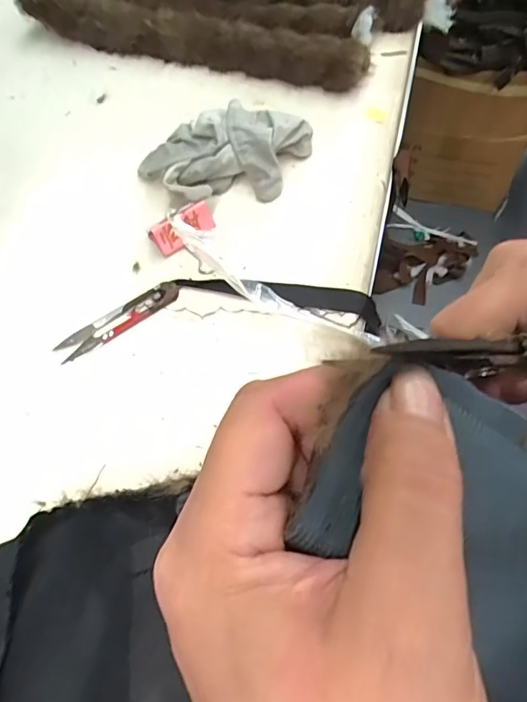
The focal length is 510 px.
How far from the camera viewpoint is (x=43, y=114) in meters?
0.53

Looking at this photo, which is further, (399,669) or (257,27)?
(257,27)

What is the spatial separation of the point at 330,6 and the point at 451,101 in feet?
2.46

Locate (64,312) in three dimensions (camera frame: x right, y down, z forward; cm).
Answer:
(-15.7, -3.1, 40.4)

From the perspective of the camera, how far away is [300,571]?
10.9 centimetres

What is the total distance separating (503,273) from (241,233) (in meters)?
0.27

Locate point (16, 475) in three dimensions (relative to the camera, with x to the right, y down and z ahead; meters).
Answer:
(-0.163, 0.083, 0.345)

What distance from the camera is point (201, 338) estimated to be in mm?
382

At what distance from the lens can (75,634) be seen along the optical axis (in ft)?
0.70

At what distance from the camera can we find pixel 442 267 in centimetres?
128.5

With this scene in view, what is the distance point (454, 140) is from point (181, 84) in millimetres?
935

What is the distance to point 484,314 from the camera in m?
0.19

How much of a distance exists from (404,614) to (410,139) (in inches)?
53.57

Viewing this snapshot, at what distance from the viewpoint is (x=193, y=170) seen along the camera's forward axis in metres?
0.42

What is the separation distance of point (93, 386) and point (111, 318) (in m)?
0.06

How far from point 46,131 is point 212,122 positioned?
21.4 cm

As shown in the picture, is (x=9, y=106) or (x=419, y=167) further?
(x=419, y=167)

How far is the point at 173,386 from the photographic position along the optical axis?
37.1cm

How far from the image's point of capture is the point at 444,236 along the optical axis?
137.7 centimetres

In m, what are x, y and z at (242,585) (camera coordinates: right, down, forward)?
(-0.004, 0.047, 0.104)

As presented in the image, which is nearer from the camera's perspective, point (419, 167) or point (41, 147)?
point (41, 147)

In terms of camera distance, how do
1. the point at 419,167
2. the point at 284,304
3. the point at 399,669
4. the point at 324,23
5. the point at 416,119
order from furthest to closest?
the point at 419,167 > the point at 416,119 > the point at 324,23 > the point at 284,304 > the point at 399,669

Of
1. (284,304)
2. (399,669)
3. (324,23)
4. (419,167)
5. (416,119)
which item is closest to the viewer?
(399,669)
